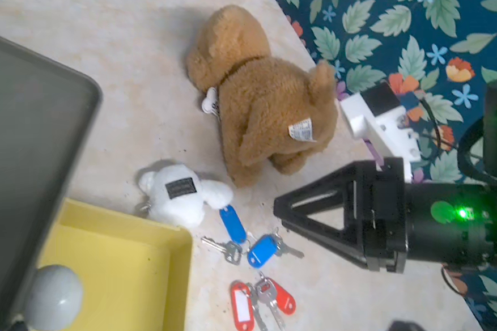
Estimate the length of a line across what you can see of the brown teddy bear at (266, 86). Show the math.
Physical size ≈ 22.4 cm
Edges: (233, 6), (300, 168)
Size in the image = √((300 − 233)² + (168 − 6)²) = 175 px
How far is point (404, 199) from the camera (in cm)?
26.8
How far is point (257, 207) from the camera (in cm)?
49.7
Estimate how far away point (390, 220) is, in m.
0.268
